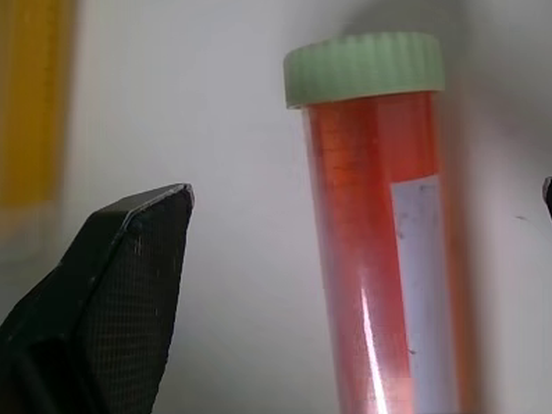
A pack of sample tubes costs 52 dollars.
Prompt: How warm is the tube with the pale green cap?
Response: I can't tell its temperature from a photo.

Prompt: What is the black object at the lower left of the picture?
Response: It looks like one of the gripper's fingers.

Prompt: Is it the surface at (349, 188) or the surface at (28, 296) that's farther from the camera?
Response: The surface at (349, 188)

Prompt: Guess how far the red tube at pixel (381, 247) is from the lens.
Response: About 11.4 centimetres

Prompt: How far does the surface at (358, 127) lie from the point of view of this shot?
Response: About 10.9 centimetres

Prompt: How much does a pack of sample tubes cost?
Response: 52 dollars

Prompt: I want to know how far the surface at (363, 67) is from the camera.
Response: About 10.2 centimetres

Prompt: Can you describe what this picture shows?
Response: A red tube with a pale green ridged cap and a whitish label is on a pale surface, with a black gripper finger at the lower left and a blurry yellow-orange object at the upper left.

